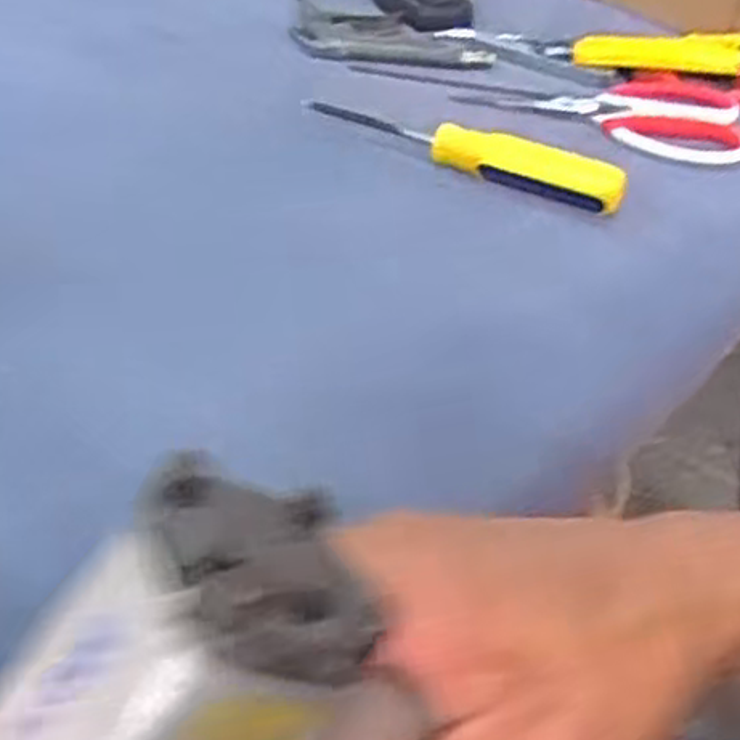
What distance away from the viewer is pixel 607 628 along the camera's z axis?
24.7cm

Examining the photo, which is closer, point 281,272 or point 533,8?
point 281,272

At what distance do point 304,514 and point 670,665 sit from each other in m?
0.092

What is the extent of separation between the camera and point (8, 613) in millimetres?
415

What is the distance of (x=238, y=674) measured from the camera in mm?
193

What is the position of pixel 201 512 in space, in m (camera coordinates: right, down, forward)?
(-0.029, 0.025, 0.203)

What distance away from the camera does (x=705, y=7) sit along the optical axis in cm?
90.5

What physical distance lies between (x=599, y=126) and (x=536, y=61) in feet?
0.296

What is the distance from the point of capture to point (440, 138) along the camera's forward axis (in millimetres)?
641

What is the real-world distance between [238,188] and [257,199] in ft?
0.042

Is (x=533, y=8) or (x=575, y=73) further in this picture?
(x=533, y=8)

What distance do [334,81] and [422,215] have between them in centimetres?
16.3

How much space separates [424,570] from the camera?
0.798 feet

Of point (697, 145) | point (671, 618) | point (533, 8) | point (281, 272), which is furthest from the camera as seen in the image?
point (533, 8)

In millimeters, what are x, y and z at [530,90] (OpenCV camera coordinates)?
(107, -187, 733)

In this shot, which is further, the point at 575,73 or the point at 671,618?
the point at 575,73

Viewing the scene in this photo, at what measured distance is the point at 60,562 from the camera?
44.0cm

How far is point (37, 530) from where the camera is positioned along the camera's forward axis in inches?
17.69

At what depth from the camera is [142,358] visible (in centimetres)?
52.0

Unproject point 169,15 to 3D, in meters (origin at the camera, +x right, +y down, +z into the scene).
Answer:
(-0.140, -0.248, 0.778)

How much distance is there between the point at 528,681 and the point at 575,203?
41.3 centimetres

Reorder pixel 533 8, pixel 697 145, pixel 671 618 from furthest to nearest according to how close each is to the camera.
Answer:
pixel 533 8
pixel 697 145
pixel 671 618

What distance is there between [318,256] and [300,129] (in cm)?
11.4
